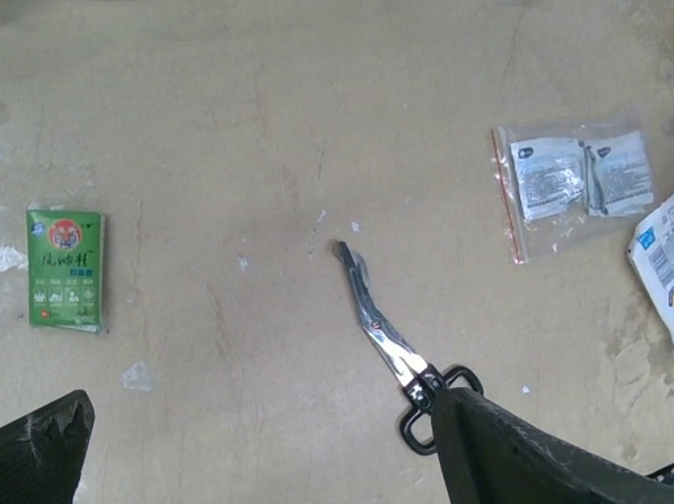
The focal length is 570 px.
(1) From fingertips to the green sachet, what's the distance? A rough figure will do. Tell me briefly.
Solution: The distance separating the green sachet from the fingertips is 7 inches.
